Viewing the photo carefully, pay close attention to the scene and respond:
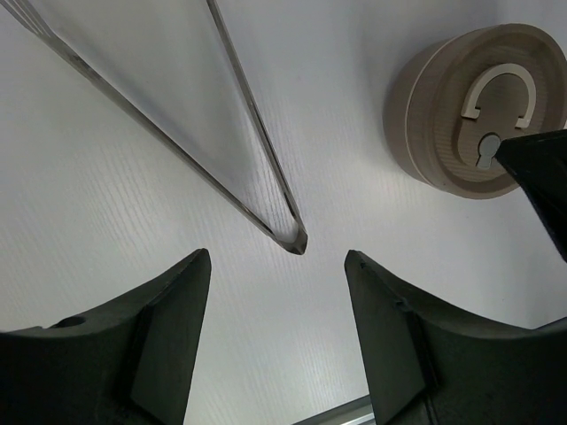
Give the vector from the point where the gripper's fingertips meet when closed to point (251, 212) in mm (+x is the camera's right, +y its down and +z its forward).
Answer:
(-25, -22, 128)

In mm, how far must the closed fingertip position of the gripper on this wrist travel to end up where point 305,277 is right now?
163

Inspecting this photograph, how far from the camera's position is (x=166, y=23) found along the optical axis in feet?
0.736

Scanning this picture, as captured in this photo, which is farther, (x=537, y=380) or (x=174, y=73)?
(x=174, y=73)

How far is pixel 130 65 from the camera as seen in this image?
22.7 cm

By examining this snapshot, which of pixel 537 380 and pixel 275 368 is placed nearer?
pixel 537 380

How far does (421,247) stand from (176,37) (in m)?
0.268

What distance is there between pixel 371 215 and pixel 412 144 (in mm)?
81

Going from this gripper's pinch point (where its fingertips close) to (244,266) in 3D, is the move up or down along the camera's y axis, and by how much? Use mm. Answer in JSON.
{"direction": "down", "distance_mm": 24}

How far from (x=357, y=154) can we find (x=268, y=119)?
0.079m

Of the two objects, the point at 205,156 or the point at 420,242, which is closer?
the point at 205,156

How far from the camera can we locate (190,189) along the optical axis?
0.261 meters

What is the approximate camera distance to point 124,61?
0.740 ft

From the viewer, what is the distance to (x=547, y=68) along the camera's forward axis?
0.746ft

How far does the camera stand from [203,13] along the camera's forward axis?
0.227 meters

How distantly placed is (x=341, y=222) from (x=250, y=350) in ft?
0.473

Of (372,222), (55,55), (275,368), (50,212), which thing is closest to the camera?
(55,55)

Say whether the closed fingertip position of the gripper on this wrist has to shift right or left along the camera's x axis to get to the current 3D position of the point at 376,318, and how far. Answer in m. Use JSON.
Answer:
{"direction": "right", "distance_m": 0.030}

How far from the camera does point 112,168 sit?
0.800 ft

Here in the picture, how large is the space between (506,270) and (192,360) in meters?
0.357

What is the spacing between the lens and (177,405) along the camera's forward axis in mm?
104

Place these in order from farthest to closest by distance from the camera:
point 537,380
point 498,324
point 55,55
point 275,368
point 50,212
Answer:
point 275,368
point 50,212
point 55,55
point 498,324
point 537,380

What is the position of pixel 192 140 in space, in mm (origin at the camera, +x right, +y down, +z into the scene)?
(-67, -55, 251)

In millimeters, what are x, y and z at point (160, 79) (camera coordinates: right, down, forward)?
(-84, -93, 234)

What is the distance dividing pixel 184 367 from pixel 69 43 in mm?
216

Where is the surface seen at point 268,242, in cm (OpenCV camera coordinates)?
(-1.3, 2.2, 28.9)

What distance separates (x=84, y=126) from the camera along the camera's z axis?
0.232 meters
